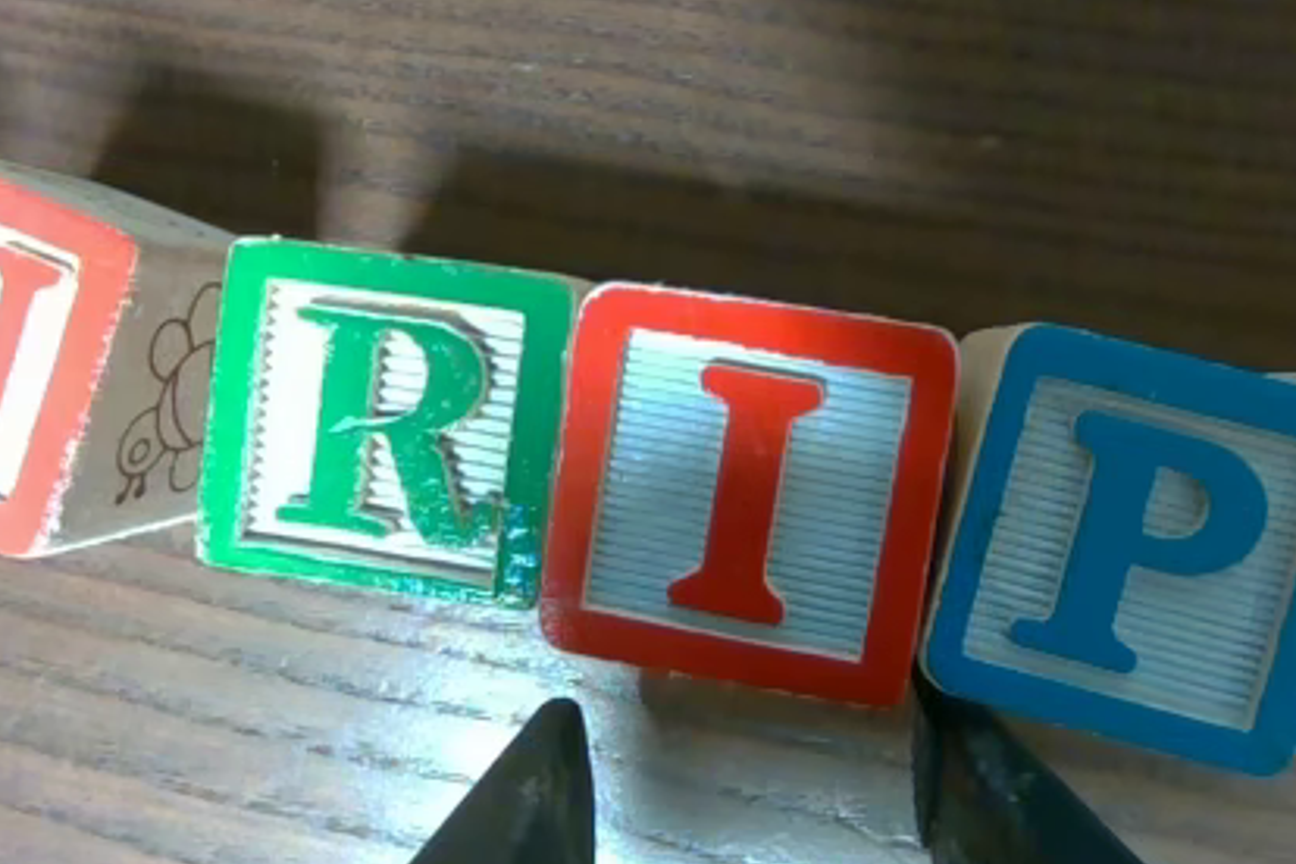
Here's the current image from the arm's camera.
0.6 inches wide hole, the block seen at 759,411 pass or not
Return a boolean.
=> False
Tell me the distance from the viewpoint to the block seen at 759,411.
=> Approx. 3.1 inches
